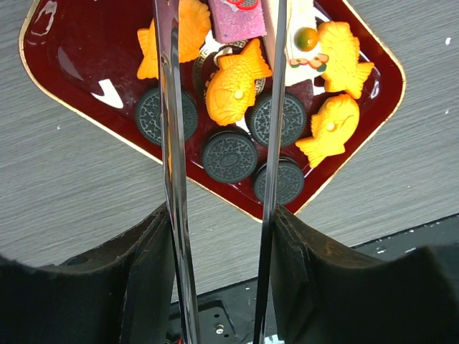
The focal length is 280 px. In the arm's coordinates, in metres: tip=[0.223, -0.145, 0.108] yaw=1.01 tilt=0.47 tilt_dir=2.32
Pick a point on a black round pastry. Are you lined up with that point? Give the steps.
Black round pastry: at (257, 121)
Going straight down, the gripper lands at: (211, 154)
Gap right in the image ~ 0.036 m
Gap up in the image ~ 0.026 m
Image right, in the arm's axes = (cos(yaw), sin(yaw)) = (cos(1.01), sin(1.01)) = (0.532, 0.847)
Image up, in the arm's axes = (-sin(yaw), cos(yaw)) = (-0.847, 0.532)
Move = gap right * image right + gap up * image up = 0.036 * (0.532, 0.847) + 0.026 * (-0.847, 0.532) = (-0.003, 0.044) m
Goal = tip + move = (0.223, -0.145) + (-0.003, 0.044) = (0.220, -0.101) m
Length of the move = sqrt((-0.003)**2 + 0.044**2) = 0.044 m
Lined up (within 0.02 m)? 0.044 >= 0.02, so no
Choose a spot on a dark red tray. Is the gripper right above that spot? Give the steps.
Dark red tray: at (79, 46)
Going straight down, the gripper lands at: (211, 154)
Gap right in the image ~ -0.087 m
Gap up in the image ~ 0.079 m
Image right, in the arm's axes = (cos(yaw), sin(yaw)) = (cos(1.01), sin(1.01)) = (0.532, 0.847)
Image up, in the arm's axes = (-sin(yaw), cos(yaw)) = (-0.847, 0.532)
Move = gap right * image right + gap up * image up = -0.087 * (0.532, 0.847) + 0.079 * (-0.847, 0.532) = (-0.113, -0.032) m
Goal = tip + move = (0.223, -0.145) + (-0.113, -0.032) = (0.110, -0.177) m
Length of the move = sqrt((-0.113)**2 + (-0.032)**2) = 0.117 m
Lined up (within 0.02 m)? 0.117 >= 0.02, so no
